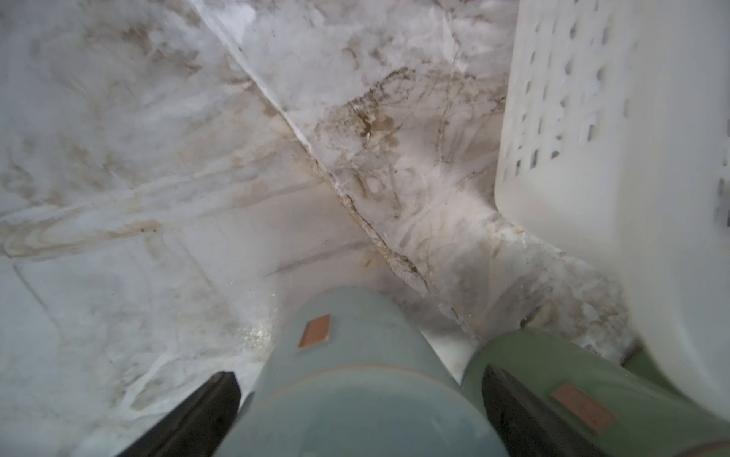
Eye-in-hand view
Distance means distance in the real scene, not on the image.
Q: Quick check: how far is point (x=184, y=391) from point (x=131, y=55)?
A: About 16.0 cm.
Q: How far away from the viewer does point (x=144, y=94) sit?
A: About 12.4 cm.
Q: Please report the distance between the lens and point (x=67, y=200).
A: About 12.5 cm.
Q: What's the distance to point (x=76, y=192) from the camera position?
A: About 12.5 cm.
Q: From where this photo was taken, how far away is point (x=131, y=55)?
A: About 12.3 cm.
Q: please estimate depth for point (x=184, y=67)
A: About 12.5 cm.
Q: Depth estimate for point (x=184, y=391), please.
A: About 13.5 cm.
